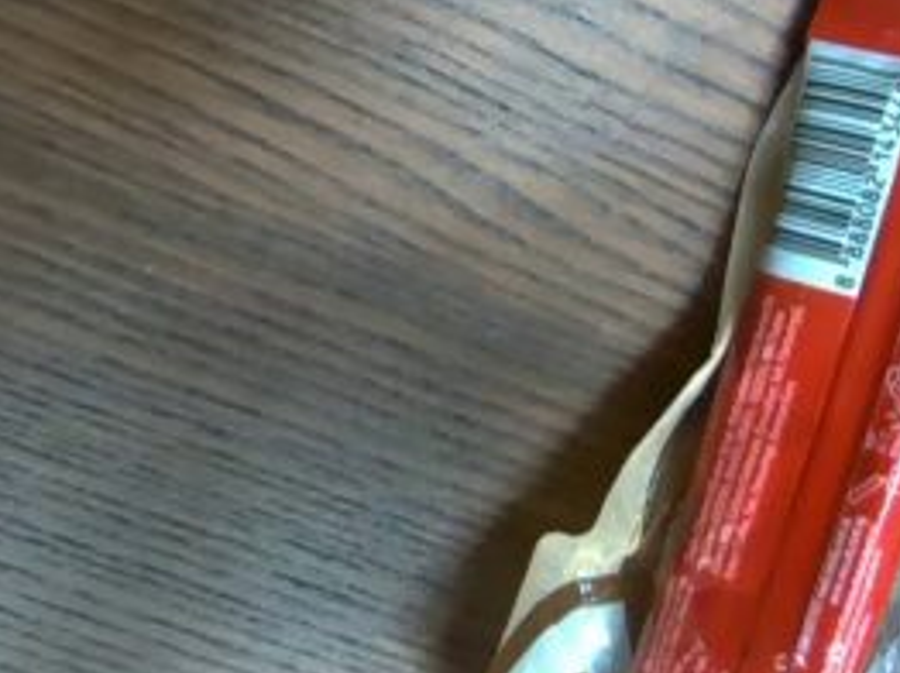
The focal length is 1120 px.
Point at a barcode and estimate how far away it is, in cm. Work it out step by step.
Location: (863, 84)
Opposite edges: (812, 283), (869, 53)
Apparent size = √((869 − 812)² + (283 − 53)²) = 237 px
Physical size ≈ 3.2 cm
Distance from the camera = focal length × physical size ÷ apparent size = 1120 × 3.2 ÷ 237 = 15.1 cm
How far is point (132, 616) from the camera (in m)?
0.177
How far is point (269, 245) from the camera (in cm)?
16.3
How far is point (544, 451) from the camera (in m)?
0.174
